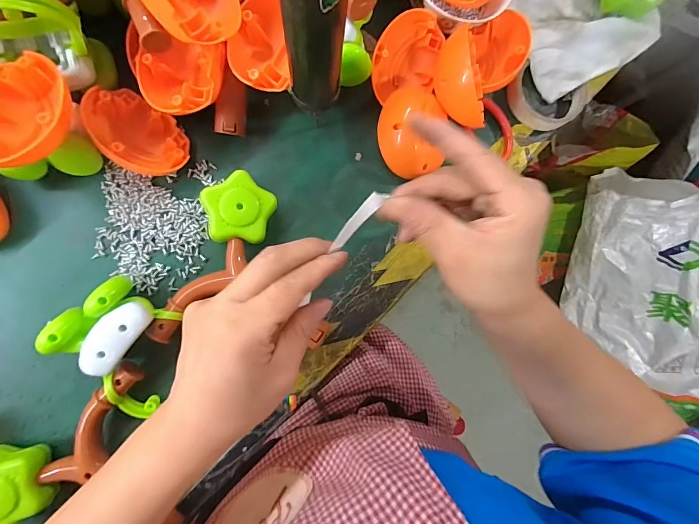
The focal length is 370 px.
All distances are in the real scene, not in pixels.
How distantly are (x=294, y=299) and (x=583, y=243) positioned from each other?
2.994ft

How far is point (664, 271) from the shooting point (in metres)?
0.853

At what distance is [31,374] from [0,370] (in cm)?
2.7

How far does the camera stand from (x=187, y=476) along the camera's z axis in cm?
19.9

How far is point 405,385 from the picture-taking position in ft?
1.291

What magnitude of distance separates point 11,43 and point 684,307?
1242mm

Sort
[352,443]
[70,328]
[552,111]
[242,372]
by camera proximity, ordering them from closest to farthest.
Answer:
[242,372], [352,443], [70,328], [552,111]

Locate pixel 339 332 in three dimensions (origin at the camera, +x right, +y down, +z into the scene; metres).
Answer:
(-0.011, 0.073, 0.379)

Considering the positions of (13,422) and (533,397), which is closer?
(533,397)

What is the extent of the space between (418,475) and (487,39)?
428 millimetres

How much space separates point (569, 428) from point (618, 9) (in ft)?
1.466

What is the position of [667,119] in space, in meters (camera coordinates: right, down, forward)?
(0.770, -0.347, 0.901)

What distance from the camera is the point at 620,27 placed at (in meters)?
0.407

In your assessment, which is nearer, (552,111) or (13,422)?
(13,422)

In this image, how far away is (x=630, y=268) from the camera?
2.950 feet

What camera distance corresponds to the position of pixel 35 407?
0.334 m

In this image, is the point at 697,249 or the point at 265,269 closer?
the point at 265,269

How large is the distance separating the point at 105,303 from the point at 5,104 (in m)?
0.173

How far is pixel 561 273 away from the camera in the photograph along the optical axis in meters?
1.023

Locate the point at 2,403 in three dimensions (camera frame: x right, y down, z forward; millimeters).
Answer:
(-319, 130, 330)

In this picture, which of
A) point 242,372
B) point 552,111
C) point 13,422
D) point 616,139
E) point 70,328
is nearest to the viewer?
point 242,372

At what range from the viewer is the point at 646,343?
961 mm

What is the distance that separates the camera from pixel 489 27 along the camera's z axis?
0.393 meters
